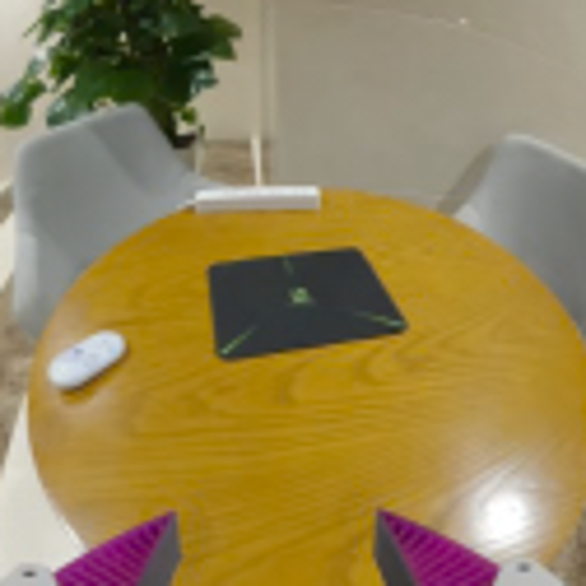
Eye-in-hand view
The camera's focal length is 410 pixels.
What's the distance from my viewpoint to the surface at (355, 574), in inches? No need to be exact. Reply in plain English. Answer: The depth of the surface at (355, 574) is 11 in.
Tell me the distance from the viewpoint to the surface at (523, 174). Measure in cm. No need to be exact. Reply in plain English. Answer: The range from the camera to the surface at (523, 174) is 108 cm.
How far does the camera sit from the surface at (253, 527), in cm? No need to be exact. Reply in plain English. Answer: Measured from the camera, the surface at (253, 527) is 32 cm away.
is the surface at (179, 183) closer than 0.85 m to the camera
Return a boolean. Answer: False
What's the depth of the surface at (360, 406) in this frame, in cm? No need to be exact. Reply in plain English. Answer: The surface at (360, 406) appears at a camera distance of 43 cm.
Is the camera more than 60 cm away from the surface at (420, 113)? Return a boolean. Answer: True
